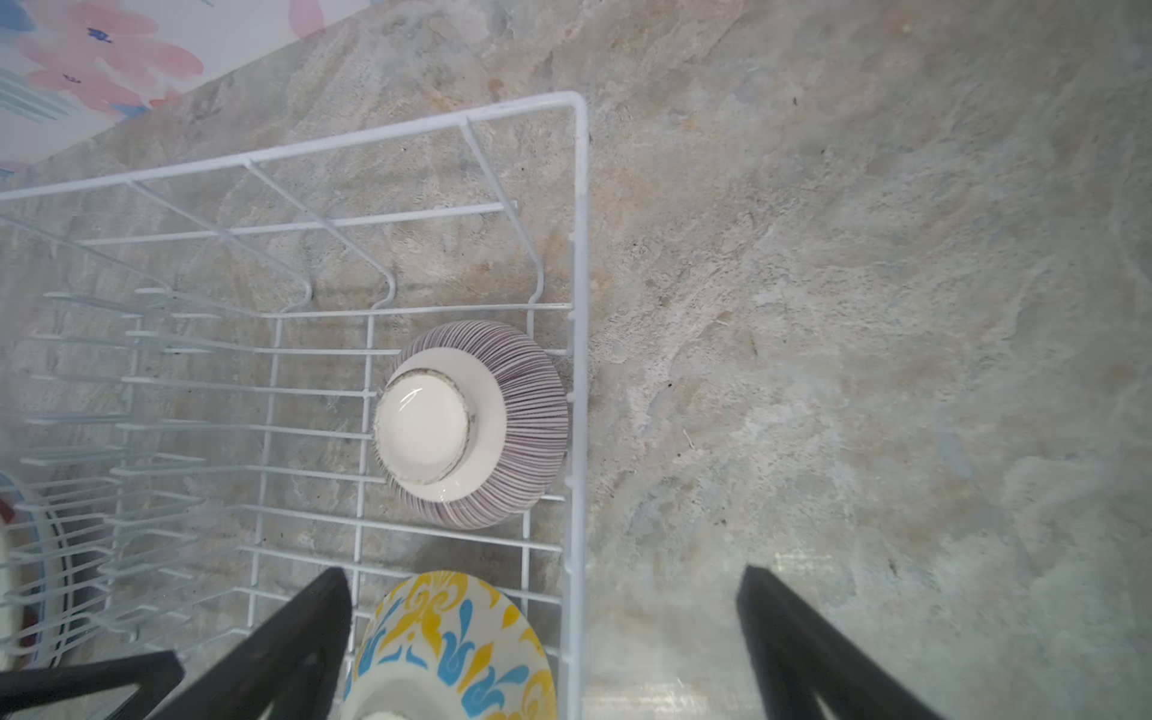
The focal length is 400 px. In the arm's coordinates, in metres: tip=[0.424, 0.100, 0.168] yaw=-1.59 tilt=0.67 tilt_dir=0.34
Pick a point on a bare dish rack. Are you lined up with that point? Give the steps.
Bare dish rack: pixel (129, 546)
Where the gripper would land, going straight down: (572, 545)
Gap right in the image ≈ -0.406 m
Gap up in the image ≈ -0.057 m
Image right, in the arm's axes = (cos(yaw), sin(yaw)) = (cos(-1.59), sin(-1.59)) = (-0.019, -1.000)
Image up, in the arm's axes = (-sin(yaw), cos(yaw)) = (1.000, -0.019)
Move = gap right × image right + gap up × image up = -0.406 × (-0.019, -1.000) + (-0.057) × (1.000, -0.019) = (-0.049, 0.407) m
Target = tip + move = (0.424, 0.100) + (-0.049, 0.407) = (0.375, 0.507) m
Distance to move = √((-0.049)² + 0.407²) = 0.410 m
Lined up (within 0.02 m)? 0.410 ≥ 0.02, so no
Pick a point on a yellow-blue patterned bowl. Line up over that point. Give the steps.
Yellow-blue patterned bowl: pixel (450, 658)
Where the gripper would land, going straight down: (572, 545)
Gap right in the image ≈ -0.070 m
Gap up in the image ≈ -0.065 m
Image right, in the arm's axes = (cos(yaw), sin(yaw)) = (cos(-1.59), sin(-1.59)) = (-0.019, -1.000)
Image up, in the arm's axes = (-sin(yaw), cos(yaw)) = (1.000, -0.019)
Move = gap right × image right + gap up × image up = -0.070 × (-0.019, -1.000) + (-0.065) × (1.000, -0.019) = (-0.064, 0.071) m
Target = tip + move = (0.424, 0.100) + (-0.064, 0.071) = (0.360, 0.171) m
Distance to move = √((-0.064)² + 0.071²) = 0.096 m
Lined up before moving (within 0.02 m)? 0.096 ≥ 0.02, so no
